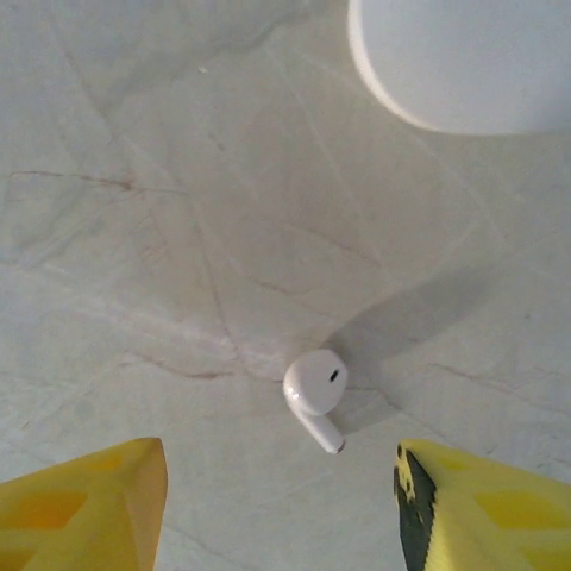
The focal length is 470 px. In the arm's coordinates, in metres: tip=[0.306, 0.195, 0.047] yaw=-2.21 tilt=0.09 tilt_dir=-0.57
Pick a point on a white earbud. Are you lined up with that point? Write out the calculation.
White earbud: pixel (317, 377)
Going straight down, the gripper lands at: (279, 373)
Error right in the picture ≈ 0.009 m
Error up in the picture ≈ 0.000 m
Picture right, in the arm's axes = (cos(yaw), sin(yaw)) = (cos(-2.21), sin(-2.21)) = (-0.597, -0.803)
Picture up, in the arm's axes = (-sin(yaw), cos(yaw)) = (0.803, -0.597)
Move = error right × picture right + error up × picture up = 0.009 × (-0.597, -0.803) + 0.000 × (0.803, -0.597) = (-0.005, -0.007) m
Goal = tip + move = (0.306, 0.195) + (-0.005, -0.007) = (0.301, 0.188) m
Length of the move = √((-0.005)² + (-0.007)²) = 0.009 m
Lined up (within 0.02 m)? 0.009 < 0.02, so yes
